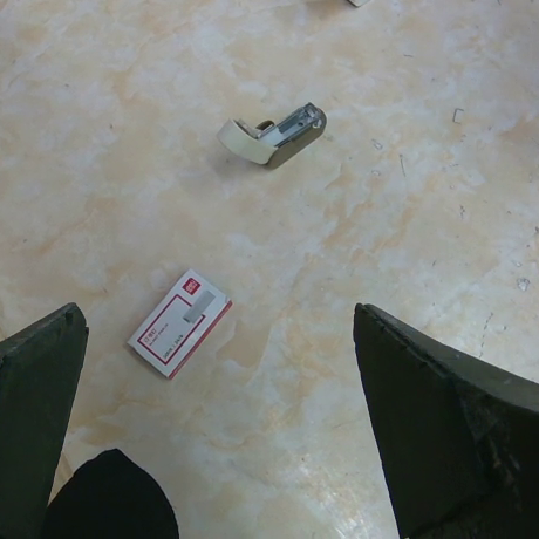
Question: I'm curious how wide the red-and-white box is. Give it in centimetres.
Answer: 3.9 centimeters

Question: In the real world, how long is the red-and-white box in centimetres?
Answer: 6.7 centimeters

Question: Estimate the distance from the camera to the red-and-white box. Give it in centimetres.
Answer: 31.7 centimeters

